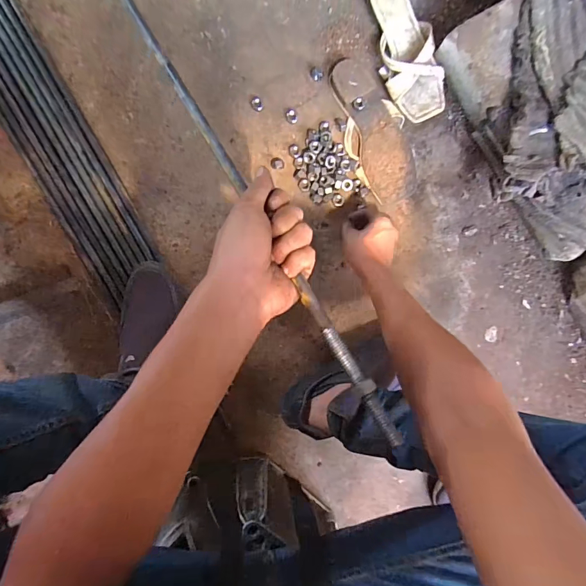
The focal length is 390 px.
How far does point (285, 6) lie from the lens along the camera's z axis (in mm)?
647

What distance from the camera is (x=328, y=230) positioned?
65.1 cm

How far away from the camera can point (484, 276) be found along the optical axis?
67.8 centimetres

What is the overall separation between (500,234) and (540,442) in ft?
1.26

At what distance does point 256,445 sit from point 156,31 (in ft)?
2.24

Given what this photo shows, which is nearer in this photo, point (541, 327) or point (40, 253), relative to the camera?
point (40, 253)

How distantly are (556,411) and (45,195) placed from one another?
37.13 inches

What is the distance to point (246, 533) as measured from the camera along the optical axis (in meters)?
0.47

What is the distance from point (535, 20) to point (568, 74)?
0.10 meters

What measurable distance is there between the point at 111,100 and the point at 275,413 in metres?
0.57

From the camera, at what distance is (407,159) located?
25.40 inches

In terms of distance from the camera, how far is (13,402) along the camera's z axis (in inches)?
14.88

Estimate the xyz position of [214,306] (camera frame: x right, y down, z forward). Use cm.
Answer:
(-5.6, 0.9, 27.6)

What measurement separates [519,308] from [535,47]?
1.381 ft

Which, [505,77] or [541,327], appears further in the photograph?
[541,327]

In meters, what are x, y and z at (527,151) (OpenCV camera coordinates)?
(0.362, -0.218, 0.593)

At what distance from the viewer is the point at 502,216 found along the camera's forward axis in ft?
2.23

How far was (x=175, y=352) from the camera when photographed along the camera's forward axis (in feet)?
0.90

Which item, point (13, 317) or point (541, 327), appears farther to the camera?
point (541, 327)

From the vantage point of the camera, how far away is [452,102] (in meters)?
0.67

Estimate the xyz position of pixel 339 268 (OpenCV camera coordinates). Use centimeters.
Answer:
(7.9, -4.2, 65.7)
